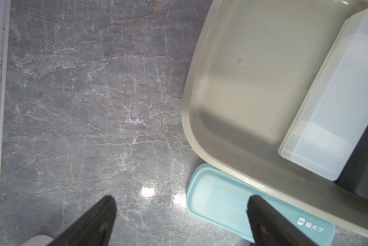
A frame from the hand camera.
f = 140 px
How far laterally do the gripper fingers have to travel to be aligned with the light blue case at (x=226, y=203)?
7.2cm to the right

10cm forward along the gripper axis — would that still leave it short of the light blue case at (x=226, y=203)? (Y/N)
N

